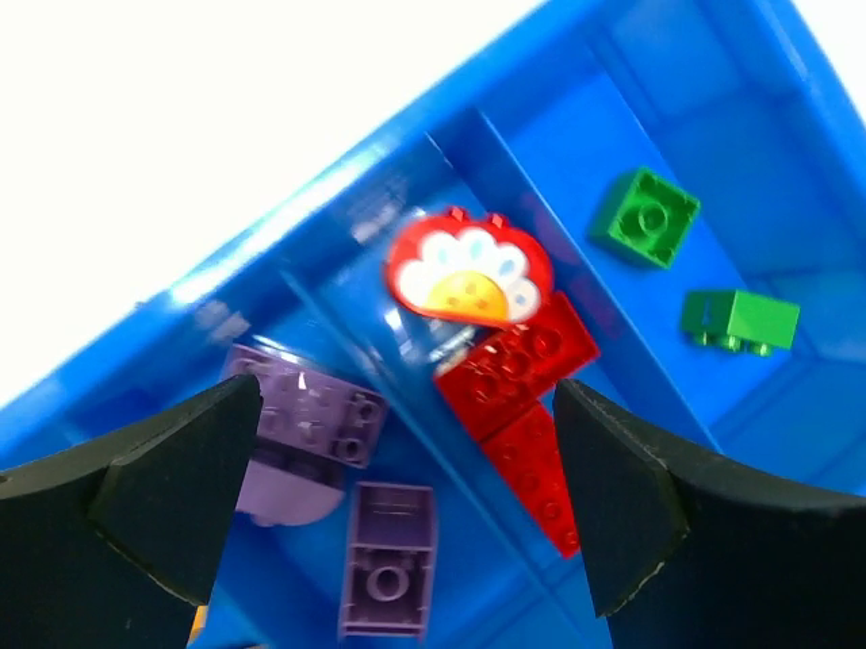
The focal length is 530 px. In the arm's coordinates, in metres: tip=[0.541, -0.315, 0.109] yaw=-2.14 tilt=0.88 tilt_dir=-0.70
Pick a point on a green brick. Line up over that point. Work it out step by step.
Green brick: at (644, 219)
Where the gripper would land: (383, 366)
Error right in the image ≈ 0.110 m
Error up in the image ≈ 0.063 m
Image right, in the arm's axes = (cos(yaw), sin(yaw)) = (cos(-2.14), sin(-2.14)) = (-0.539, -0.842)
Image up, in the arm's axes = (-sin(yaw), cos(yaw)) = (0.842, -0.539)
Move = error right × image right + error up × image up = 0.110 × (-0.539, -0.842) + 0.063 × (0.842, -0.539) = (-0.006, -0.127) m
Goal = tip + move = (0.541, -0.315) + (-0.006, -0.127) = (0.535, -0.442) m
Length of the move = √((-0.006)² + (-0.127)²) = 0.127 m
Lined up before moving (within 0.02 m)? 0.127 ≥ 0.02, so no
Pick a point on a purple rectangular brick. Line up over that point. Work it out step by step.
Purple rectangular brick: at (395, 527)
Where the gripper would land: (383, 366)
Error right in the image ≈ 0.003 m
Error up in the image ≈ -0.058 m
Image right, in the arm's axes = (cos(yaw), sin(yaw)) = (cos(-2.14), sin(-2.14)) = (-0.539, -0.842)
Image up, in the arm's axes = (-sin(yaw), cos(yaw)) = (0.842, -0.539)
Move = error right × image right + error up × image up = 0.003 × (-0.539, -0.842) + (-0.058) × (0.842, -0.539) = (-0.050, 0.029) m
Goal = tip + move = (0.541, -0.315) + (-0.050, 0.029) = (0.491, -0.286) m
Length of the move = √((-0.050)² + 0.029²) = 0.058 m
Lined up before moving (within 0.02 m)? 0.058 ≥ 0.02, so no
